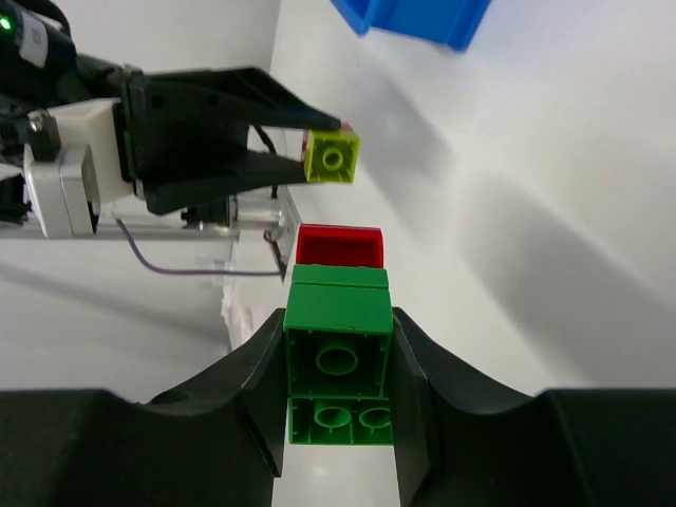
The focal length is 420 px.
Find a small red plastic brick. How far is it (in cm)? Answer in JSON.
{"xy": [327, 245], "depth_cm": 15.6}
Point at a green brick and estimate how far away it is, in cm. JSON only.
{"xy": [311, 275], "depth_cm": 13.7}
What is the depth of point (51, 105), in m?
0.263
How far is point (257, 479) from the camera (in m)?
0.083
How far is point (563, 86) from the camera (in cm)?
23.1
